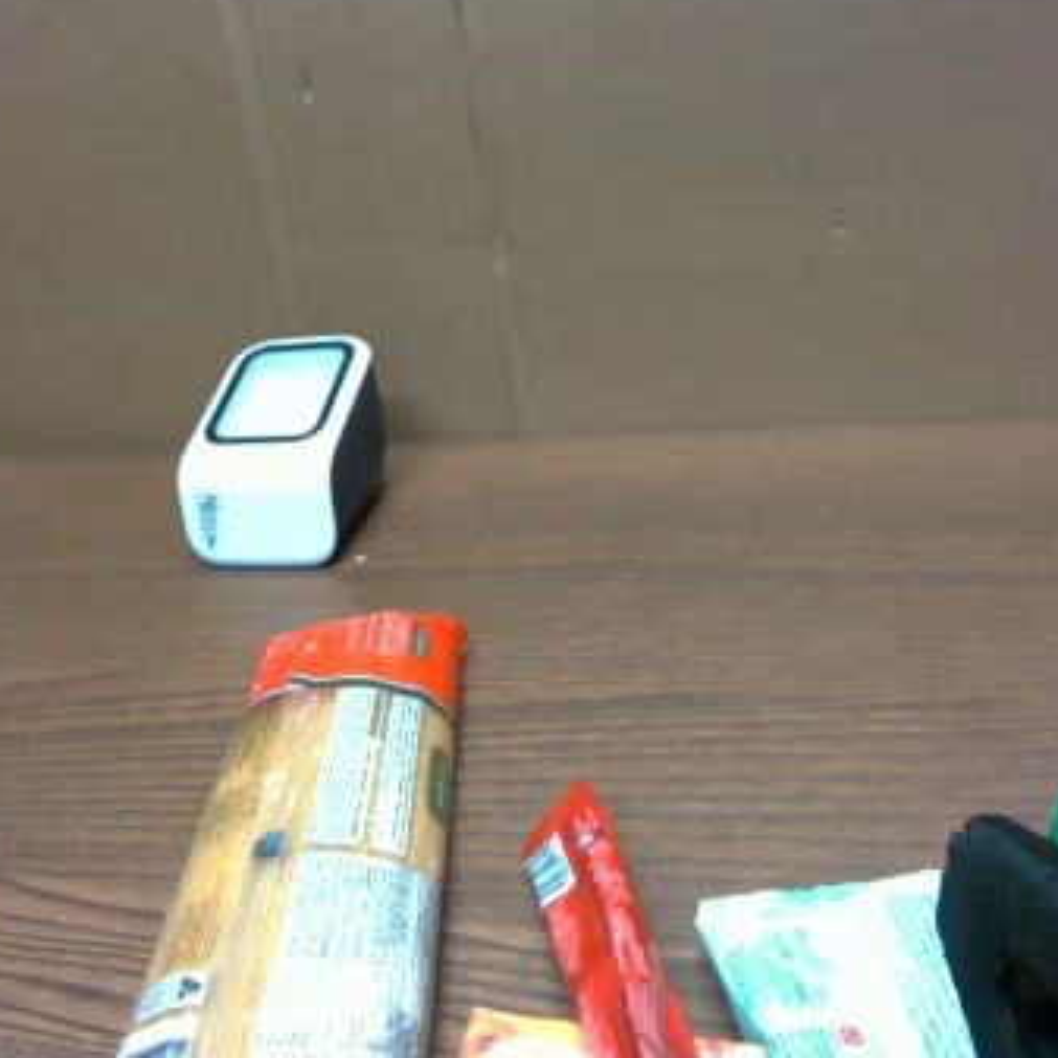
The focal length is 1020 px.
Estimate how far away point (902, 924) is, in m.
0.257
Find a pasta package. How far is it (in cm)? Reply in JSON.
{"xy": [290, 968], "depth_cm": 26.8}
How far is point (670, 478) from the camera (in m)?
0.570
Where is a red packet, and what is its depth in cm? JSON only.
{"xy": [632, 1012], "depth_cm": 24.4}
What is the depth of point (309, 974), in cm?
26.7
